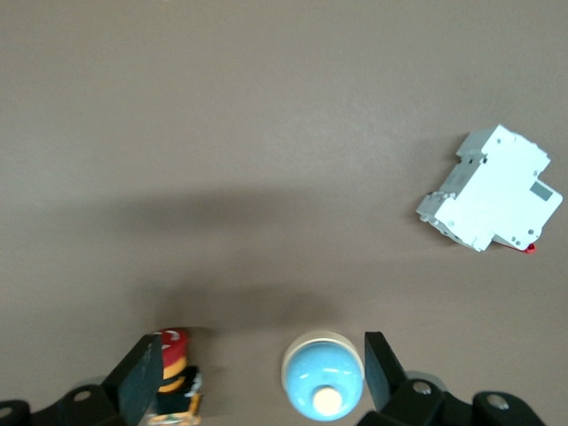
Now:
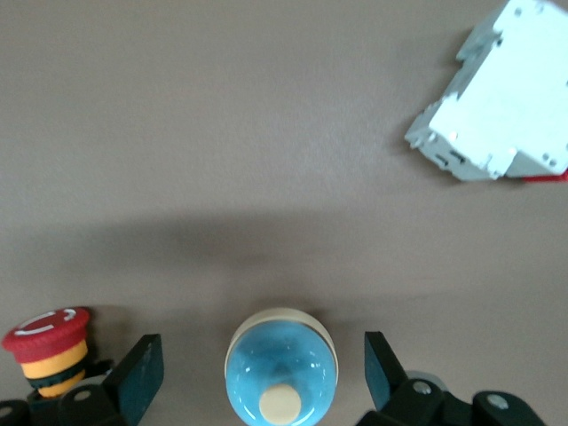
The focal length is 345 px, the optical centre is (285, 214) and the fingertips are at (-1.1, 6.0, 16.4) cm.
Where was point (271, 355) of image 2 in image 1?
[318, 366]
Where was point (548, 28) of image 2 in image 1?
[518, 153]
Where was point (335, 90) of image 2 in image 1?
[365, 175]
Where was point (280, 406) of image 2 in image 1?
[326, 401]
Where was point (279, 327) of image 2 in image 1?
[322, 346]
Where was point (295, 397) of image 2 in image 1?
[337, 395]
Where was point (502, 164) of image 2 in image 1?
[484, 243]
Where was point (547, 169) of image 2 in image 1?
[514, 246]
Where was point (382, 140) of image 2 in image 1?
[399, 212]
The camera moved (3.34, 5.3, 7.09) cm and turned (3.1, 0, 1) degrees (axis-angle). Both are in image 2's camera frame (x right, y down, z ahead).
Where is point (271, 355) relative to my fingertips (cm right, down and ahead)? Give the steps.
Match in image 1: (318, 366)
Lens distortion: small
With the camera's turn undone = (318, 366) rotated by (-3.1, 0, -1) degrees = (322, 388)
Disparity in x = 322 − 271 = 51 px
Pixels from centre = 322 − 285 = 37 px
Depth = (focal length × move right − pixels from centre × move ahead) / disparity = (345 × 3.34 − 37 × 7.09) / 51 = (1152.3 − 262.33) / 51 = 889.97 / 51 = 17.5 cm
Right of the camera = (x − centre x) × depth / focal length = (271 − 285) × 17.5 / 345 = -0.7 cm
Down from the camera = (y − centre y) × depth / focal length = (355 − 214) × 17.5 / 345 = 7.2 cm
From the fingertips = (right, down, depth) − fingertips = (-0.7, 7.2, 17.5) − (-1.1, 6.0, 16.4) = (0.4, 1.2, 1.1) cm
Between the fingers? maybe
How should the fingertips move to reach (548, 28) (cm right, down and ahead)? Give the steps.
Match in image 1: (518, 153)
Lens distortion: small
With the camera's turn undone = (518, 153) rotated by (-3.1, 0, -1) degrees = (515, 168)
Disparity in y = 168 − 28 = 140 px
Pixels from centre = 168 − 214 = -46 px
Depth = (focal length × move down − pixels from centre × move ahead) / disparity = (345 × 5.3 − (-46) × 7.09) / 140 = (1828.5 − (-326.14)) / 140 = 2154.64 / 140 = 15.4 cm
Right of the camera = (x − centre x) × depth / focal length = (548 − 285) × 15.4 / 345 = 11.7 cm
Down from the camera = (y − centre y) × depth / focal length = (28 − 214) × 15.4 / 345 = -8.3 cm
From the fingertips = (right, down, depth) − fingertips = (11.7, -8.3, 15.4) − (-1.1, 6.0, 16.4) = (12.8, -14.3, -1.0) cm
Between the fingers? no
